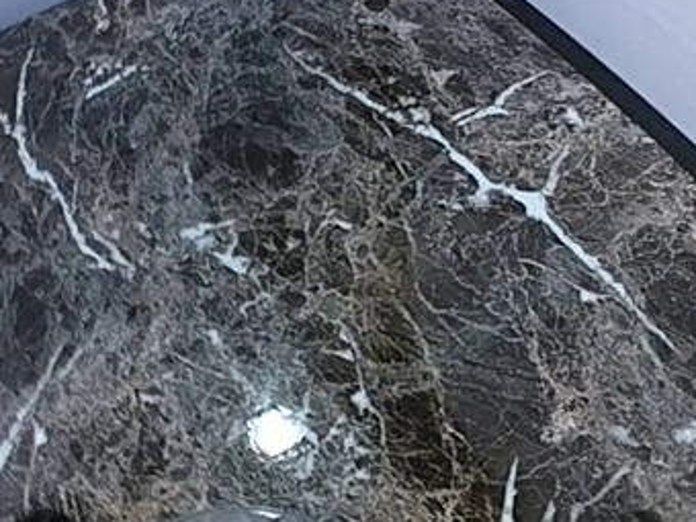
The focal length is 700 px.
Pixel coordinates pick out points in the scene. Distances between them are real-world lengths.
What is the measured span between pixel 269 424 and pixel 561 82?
0.250 meters

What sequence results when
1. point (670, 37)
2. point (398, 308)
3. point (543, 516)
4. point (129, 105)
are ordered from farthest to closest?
point (129, 105) > point (670, 37) > point (398, 308) > point (543, 516)

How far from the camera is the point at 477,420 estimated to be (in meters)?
0.278

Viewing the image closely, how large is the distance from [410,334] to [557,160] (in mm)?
126

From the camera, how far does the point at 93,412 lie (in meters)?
0.296

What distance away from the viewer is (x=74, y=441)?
288 mm

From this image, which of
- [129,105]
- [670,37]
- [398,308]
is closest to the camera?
[398,308]

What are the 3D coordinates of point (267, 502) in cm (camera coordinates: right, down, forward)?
(-3.2, 9.6, 26.7)

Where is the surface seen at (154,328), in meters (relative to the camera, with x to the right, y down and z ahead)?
(-0.090, 0.032, 0.318)

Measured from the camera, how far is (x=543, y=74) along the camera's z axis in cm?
38.8

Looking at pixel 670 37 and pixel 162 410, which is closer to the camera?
pixel 162 410

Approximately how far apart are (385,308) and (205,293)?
0.085m

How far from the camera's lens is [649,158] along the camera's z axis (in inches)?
13.62

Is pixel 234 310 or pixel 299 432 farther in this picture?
pixel 234 310

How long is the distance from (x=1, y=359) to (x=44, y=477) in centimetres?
6.9

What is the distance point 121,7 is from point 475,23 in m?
0.258

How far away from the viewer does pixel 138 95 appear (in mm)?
415

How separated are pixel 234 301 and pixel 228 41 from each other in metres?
0.198

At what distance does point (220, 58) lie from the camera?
0.426 m

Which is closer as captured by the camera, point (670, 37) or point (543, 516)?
point (543, 516)

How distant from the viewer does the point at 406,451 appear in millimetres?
274

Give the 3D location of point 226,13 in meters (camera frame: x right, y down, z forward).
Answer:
(-0.084, -0.169, 0.454)

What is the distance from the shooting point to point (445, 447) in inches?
10.76
